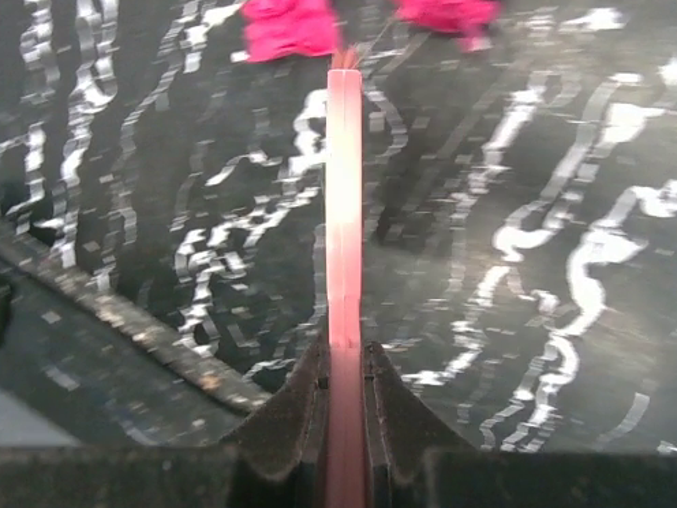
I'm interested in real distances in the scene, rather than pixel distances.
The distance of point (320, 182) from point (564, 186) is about 135mm.
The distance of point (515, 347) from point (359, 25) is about 196mm.
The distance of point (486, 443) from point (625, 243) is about 143mm.
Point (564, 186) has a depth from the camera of 270mm.
